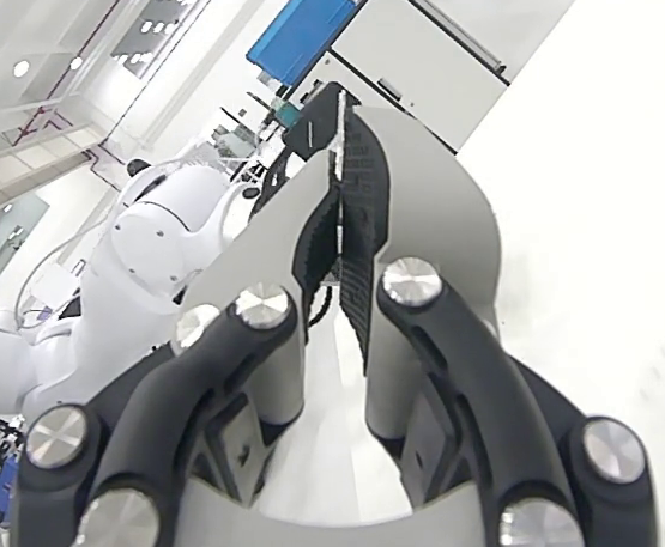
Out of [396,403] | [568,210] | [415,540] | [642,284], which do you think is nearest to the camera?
[415,540]

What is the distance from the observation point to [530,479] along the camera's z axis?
68 mm

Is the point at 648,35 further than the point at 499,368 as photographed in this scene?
Yes

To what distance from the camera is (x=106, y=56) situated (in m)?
5.806

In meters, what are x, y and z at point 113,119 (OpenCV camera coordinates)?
(-2.352, -1.674, 5.990)

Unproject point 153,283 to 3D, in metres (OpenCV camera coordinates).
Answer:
(-0.140, 0.007, 0.469)

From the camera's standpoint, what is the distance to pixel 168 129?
592.0 centimetres

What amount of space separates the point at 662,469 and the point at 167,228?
1.176 feet

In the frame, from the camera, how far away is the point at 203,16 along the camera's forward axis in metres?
5.652

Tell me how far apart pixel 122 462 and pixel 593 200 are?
0.411 metres

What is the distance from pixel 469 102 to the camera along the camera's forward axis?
7.072 ft

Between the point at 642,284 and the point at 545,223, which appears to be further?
the point at 545,223

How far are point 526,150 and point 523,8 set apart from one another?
10.079 feet

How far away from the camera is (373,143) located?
11.0 centimetres

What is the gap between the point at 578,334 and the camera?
356mm

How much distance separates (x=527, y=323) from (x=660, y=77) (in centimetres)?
21.6

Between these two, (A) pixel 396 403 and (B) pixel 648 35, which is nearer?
(A) pixel 396 403

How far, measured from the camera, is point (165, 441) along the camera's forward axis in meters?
0.072

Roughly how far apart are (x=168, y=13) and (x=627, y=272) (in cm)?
632.6

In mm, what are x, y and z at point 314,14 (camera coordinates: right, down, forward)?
(-42, -969, 2012)

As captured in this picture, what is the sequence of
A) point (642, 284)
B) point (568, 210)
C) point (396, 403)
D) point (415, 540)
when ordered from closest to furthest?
point (415, 540) < point (396, 403) < point (642, 284) < point (568, 210)

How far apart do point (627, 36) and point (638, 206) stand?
9.12 inches

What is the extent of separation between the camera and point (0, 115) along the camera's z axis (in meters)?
5.499
